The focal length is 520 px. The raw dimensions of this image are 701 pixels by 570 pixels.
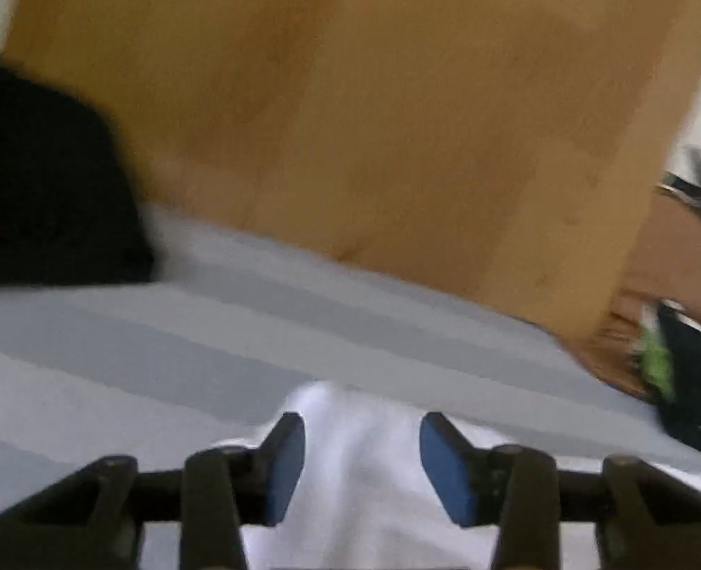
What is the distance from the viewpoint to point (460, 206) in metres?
0.56

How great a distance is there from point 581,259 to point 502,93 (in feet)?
0.77

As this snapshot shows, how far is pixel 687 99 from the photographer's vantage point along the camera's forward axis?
1.713 ft

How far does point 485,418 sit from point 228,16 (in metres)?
0.42

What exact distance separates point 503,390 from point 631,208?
12.87 inches

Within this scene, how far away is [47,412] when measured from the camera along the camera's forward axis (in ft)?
0.73

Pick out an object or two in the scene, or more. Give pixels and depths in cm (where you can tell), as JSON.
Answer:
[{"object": "folded black garment", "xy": [28, 193], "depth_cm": 30.4}, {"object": "white cotton shirt", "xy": [362, 496]}, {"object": "tall brown wooden board", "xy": [356, 89], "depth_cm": 48.4}, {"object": "pale grey-striped bedspread", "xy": [5, 383], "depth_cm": 22.3}]

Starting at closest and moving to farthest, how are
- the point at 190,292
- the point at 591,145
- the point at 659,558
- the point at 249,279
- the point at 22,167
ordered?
the point at 659,558
the point at 22,167
the point at 190,292
the point at 249,279
the point at 591,145

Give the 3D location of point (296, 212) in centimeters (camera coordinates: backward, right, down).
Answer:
(-53.6, -5.6, -7.6)

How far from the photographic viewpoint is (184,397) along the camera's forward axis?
277mm

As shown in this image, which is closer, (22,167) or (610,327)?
(22,167)

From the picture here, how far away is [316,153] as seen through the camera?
0.51 metres

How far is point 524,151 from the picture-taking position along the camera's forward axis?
537 mm

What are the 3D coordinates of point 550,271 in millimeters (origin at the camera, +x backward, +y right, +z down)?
(-606, 246, -17)

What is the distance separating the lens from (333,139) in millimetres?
505

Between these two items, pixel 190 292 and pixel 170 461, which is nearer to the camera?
pixel 170 461

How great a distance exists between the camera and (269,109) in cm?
48.1

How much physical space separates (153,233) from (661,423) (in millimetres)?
561
